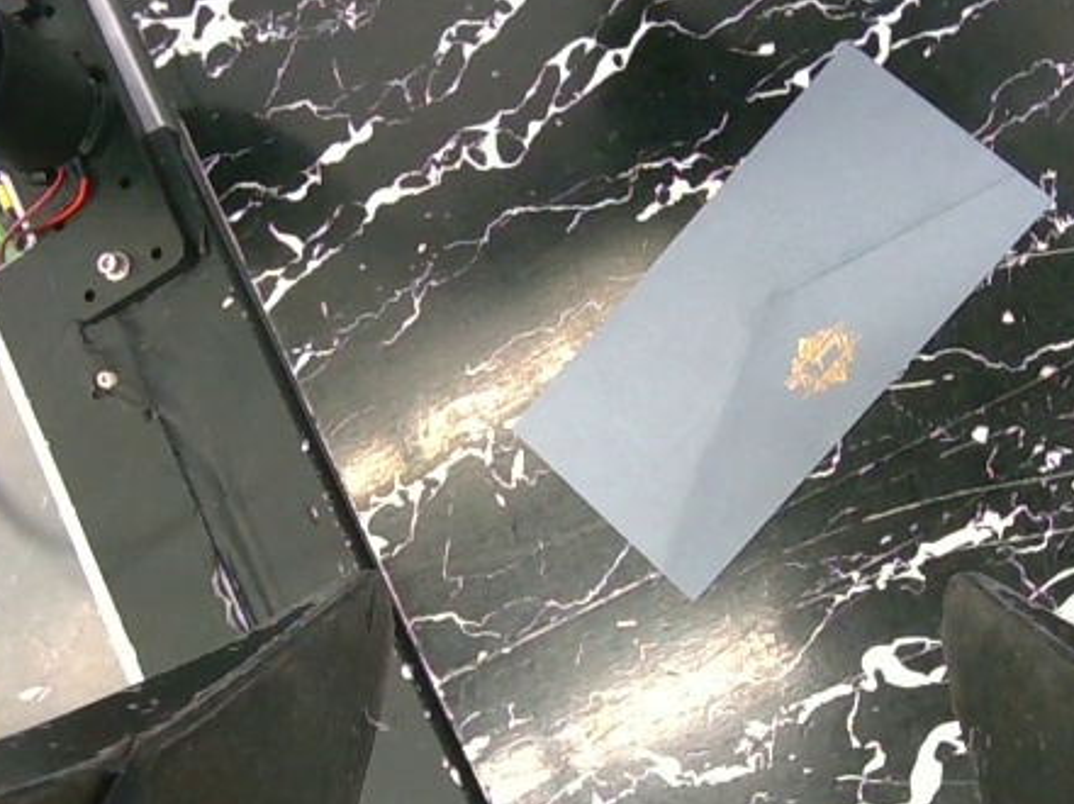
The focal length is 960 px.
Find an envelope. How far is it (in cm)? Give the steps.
Pixel: (858, 225)
Edge pixels: (604, 517), (948, 122)
Apparent span = √((948 - 604)² + (517 - 122)²) = 524 px
Actual span ≈ 21.8 cm
Depth = focal length × actual span / apparent span = 960 × 21.8 / 524 = 39.9 cm
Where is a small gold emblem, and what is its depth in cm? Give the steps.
Pixel: (821, 366)
Edge pixels: (813, 393), (833, 325)
Apparent span = √((833 - 813)² + (393 - 325)²) = 71 px
Actual span ≈ 2.9 cm
Depth = focal length × actual span / apparent span = 960 × 2.9 / 71 = 39.2 cm
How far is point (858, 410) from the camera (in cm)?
39.3
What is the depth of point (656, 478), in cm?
40.5
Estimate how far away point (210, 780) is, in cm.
9.0
